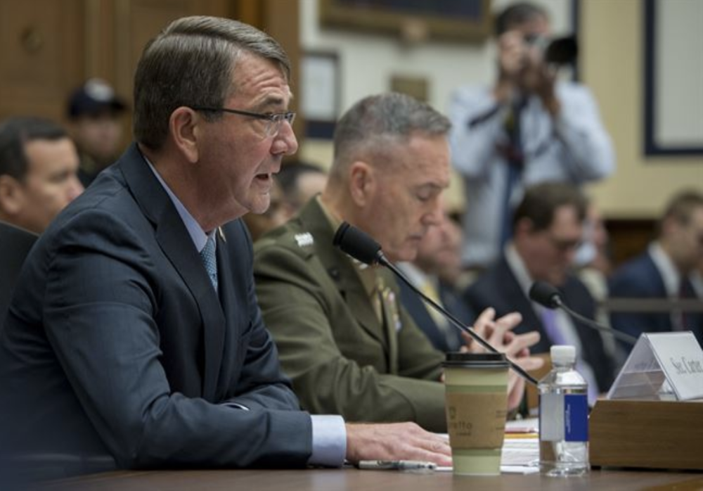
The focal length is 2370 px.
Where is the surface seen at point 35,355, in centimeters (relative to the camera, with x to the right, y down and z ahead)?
(-43, 15, 325)

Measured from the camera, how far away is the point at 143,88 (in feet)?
11.5

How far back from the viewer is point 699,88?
1408 cm

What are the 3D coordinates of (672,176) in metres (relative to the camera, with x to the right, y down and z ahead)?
(1.91, -0.41, 14.13)

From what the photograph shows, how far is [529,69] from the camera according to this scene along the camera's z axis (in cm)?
860

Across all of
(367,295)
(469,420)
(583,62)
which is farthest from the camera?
(583,62)

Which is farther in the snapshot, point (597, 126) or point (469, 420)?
point (597, 126)

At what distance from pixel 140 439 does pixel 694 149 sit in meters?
11.3

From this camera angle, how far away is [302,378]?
4174 mm

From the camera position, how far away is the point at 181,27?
3.47 metres

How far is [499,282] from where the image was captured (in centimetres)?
735

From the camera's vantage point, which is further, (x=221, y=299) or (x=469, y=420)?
(x=221, y=299)

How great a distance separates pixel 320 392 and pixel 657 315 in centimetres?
545

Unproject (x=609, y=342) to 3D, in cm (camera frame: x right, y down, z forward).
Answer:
(96, 36, 880)

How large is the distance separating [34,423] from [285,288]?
1.18m

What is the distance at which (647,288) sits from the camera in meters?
9.98

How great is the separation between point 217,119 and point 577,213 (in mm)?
4529

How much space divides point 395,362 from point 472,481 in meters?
1.93

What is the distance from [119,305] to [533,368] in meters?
1.51

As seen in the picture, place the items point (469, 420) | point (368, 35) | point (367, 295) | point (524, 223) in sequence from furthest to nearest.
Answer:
point (368, 35) → point (524, 223) → point (367, 295) → point (469, 420)

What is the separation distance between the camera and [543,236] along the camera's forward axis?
7805 mm

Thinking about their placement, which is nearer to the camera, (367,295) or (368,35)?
(367,295)

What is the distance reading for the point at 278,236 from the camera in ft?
15.2
